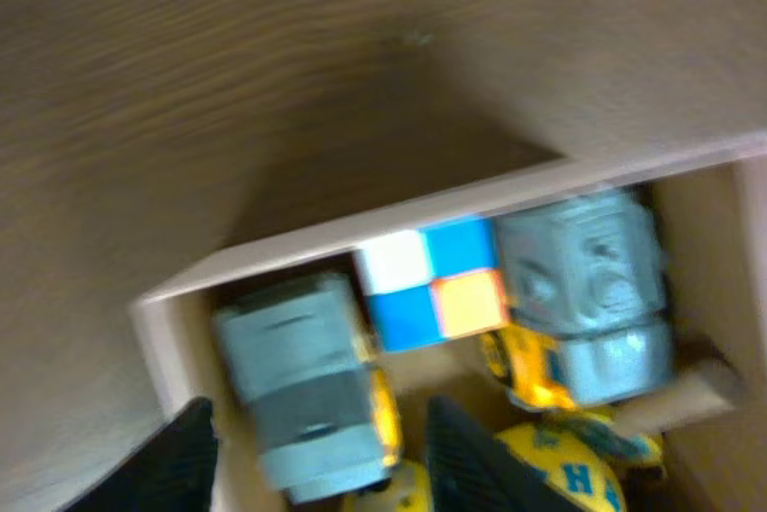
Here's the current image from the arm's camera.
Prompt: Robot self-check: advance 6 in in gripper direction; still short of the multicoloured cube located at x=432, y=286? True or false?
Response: false

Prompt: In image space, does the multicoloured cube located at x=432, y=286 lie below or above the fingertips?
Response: The multicoloured cube located at x=432, y=286 appears above the fingertips in the 2D image.

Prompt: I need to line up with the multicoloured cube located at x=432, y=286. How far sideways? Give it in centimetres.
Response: Roughly 4 cm to the right for the multicoloured cube located at x=432, y=286.

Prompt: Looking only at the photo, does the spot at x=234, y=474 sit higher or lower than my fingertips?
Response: The spot at x=234, y=474 is lower in the photo.

